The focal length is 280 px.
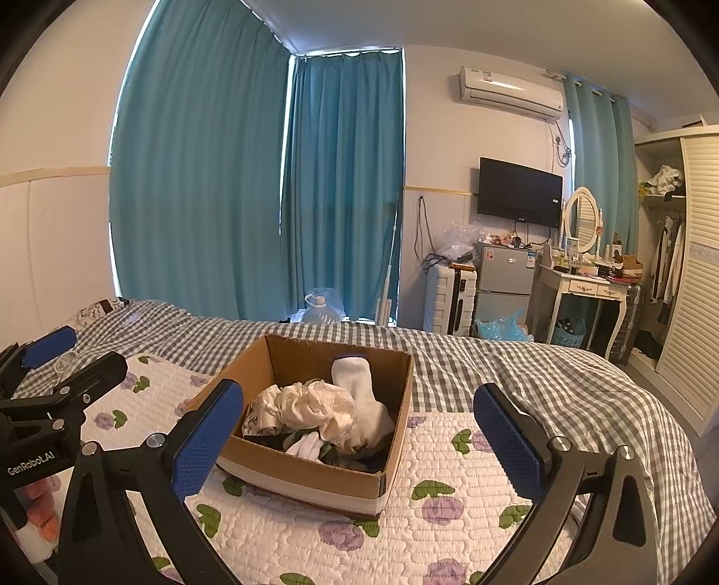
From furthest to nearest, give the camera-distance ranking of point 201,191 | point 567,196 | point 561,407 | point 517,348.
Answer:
point 567,196 > point 201,191 > point 517,348 > point 561,407

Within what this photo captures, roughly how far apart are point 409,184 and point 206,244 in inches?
53.89

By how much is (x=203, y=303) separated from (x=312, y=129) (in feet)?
4.87

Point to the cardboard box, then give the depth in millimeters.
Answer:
(288, 477), 204 millimeters

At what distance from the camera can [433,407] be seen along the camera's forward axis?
1.242ft

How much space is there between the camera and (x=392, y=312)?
2.05 meters

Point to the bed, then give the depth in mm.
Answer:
(517, 373), 439 mm

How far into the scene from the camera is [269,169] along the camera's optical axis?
1.59 m

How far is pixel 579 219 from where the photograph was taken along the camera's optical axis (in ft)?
4.91

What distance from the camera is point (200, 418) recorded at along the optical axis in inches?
2.94

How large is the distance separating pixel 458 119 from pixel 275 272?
1705mm

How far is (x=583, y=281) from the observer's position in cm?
134.4

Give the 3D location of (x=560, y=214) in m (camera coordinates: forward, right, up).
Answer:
(1.553, 1.468, 0.637)

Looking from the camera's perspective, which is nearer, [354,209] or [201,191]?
[201,191]

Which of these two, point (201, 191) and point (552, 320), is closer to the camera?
point (201, 191)

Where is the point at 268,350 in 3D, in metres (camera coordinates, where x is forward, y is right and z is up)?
(0.382, -0.131, -0.070)

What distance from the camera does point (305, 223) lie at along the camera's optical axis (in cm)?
193.0

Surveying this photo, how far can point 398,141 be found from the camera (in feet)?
5.74

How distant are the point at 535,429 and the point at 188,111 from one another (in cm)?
136.8

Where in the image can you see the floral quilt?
[450, 531]
